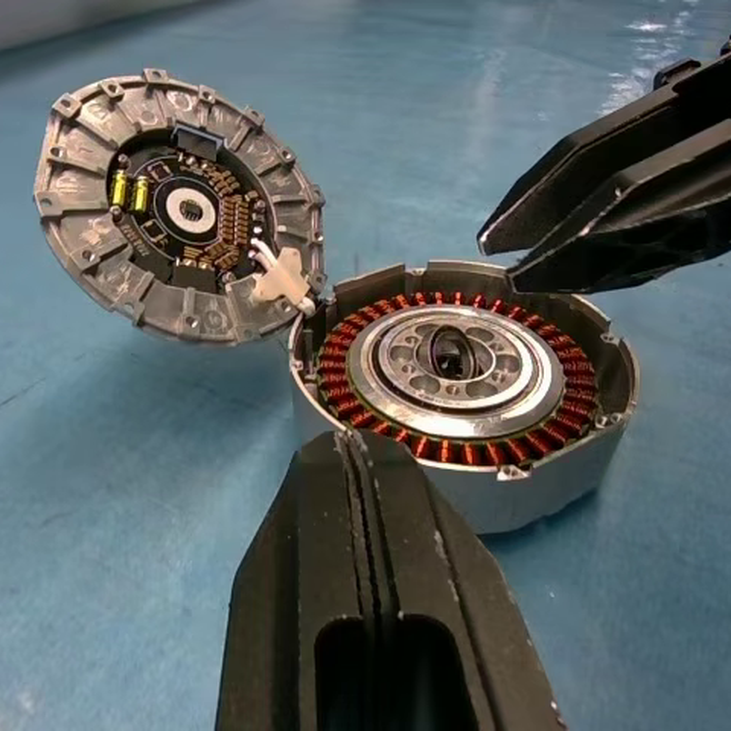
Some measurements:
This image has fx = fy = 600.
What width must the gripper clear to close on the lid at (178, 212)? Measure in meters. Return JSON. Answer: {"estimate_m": 0.088}
